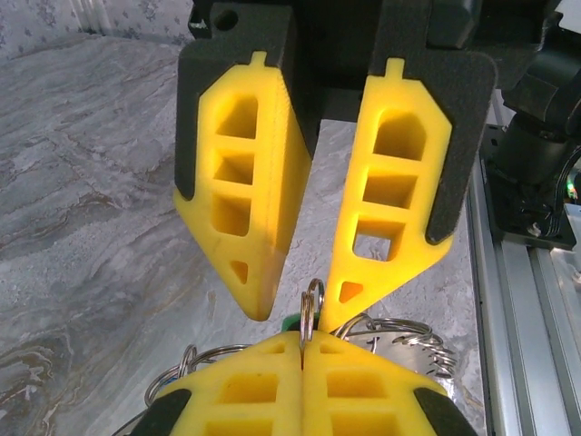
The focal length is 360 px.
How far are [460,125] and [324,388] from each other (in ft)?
0.193

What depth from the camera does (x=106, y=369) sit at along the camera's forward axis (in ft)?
0.764

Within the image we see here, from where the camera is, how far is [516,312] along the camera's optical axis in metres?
0.273

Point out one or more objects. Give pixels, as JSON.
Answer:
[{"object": "keyring", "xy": [439, 357]}, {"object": "small split ring", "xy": [310, 309]}, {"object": "green key tag", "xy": [290, 322]}]

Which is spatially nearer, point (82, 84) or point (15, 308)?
point (15, 308)

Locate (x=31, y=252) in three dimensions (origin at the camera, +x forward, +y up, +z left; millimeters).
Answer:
(299, -28, 224)

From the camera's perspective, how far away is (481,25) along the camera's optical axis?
0.311ft

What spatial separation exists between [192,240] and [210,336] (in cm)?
9.4

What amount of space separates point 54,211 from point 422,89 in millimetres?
365

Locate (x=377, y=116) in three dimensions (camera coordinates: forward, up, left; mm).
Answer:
(77, 22, -18)

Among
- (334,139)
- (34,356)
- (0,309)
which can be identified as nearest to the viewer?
(34,356)

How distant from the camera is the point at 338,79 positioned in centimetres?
11.6

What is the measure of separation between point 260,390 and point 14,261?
315mm

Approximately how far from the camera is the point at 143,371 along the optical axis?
0.763 feet

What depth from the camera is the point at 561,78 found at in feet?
0.910

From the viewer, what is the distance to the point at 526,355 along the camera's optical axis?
9.79 inches

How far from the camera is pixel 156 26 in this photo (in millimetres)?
718

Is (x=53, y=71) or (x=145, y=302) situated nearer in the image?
(x=145, y=302)
